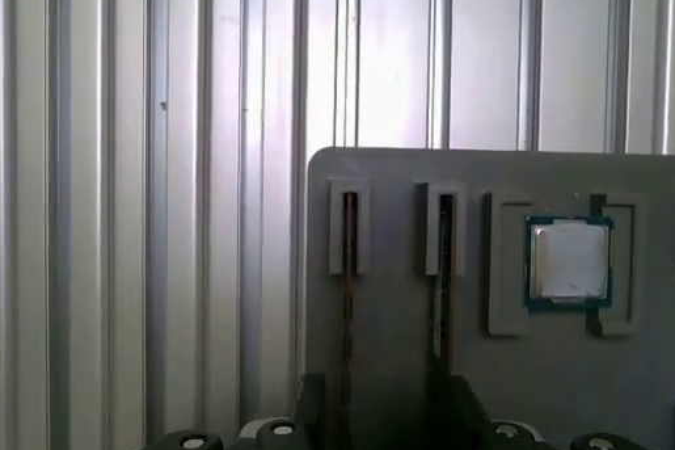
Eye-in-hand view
Input: How wide must the gripper open to fit around the square silver processor? Give it in cm.
Output: approx. 3.3 cm
Input: What is the distance between the camera and the square silver processor? Give it in cm.
Output: approx. 20.6 cm
